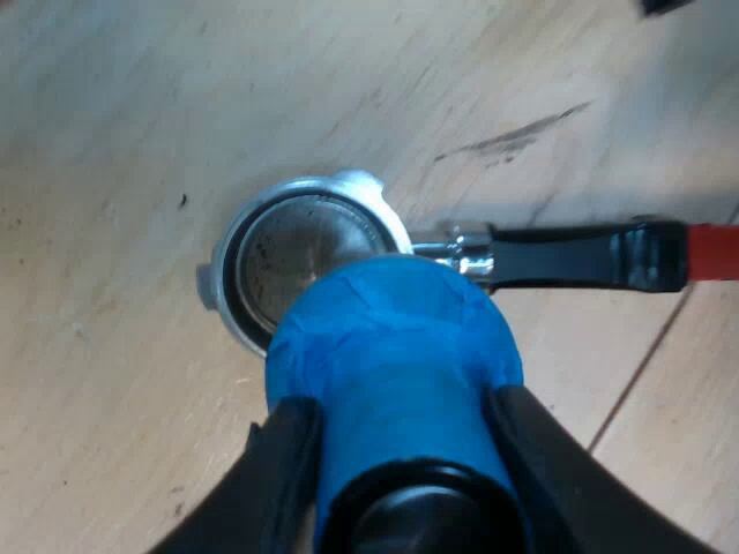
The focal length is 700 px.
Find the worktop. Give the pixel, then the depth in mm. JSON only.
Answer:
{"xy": [116, 115], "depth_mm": 225}

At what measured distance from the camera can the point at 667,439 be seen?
0.278 meters

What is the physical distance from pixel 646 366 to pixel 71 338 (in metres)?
0.208

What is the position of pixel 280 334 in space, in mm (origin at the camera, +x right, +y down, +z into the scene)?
(-19, 7, 132)

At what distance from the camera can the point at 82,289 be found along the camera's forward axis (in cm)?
22.5

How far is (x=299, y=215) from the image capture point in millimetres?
212

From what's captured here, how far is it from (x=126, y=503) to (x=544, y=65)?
0.211m

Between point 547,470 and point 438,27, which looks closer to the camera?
point 547,470

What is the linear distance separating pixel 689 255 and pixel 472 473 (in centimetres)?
18.8

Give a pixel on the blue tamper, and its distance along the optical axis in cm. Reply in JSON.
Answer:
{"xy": [393, 335], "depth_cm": 11.9}

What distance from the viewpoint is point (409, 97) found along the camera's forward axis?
9.68 inches

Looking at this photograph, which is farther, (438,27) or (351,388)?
(438,27)

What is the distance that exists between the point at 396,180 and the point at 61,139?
0.109 meters

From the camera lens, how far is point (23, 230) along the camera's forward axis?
220mm

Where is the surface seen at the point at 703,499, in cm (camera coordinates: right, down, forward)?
(13.0, 8.2, 28.4)

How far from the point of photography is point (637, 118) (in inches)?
10.46

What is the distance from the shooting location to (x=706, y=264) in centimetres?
24.6

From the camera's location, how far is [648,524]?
8.0 cm

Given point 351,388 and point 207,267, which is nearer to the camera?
point 351,388
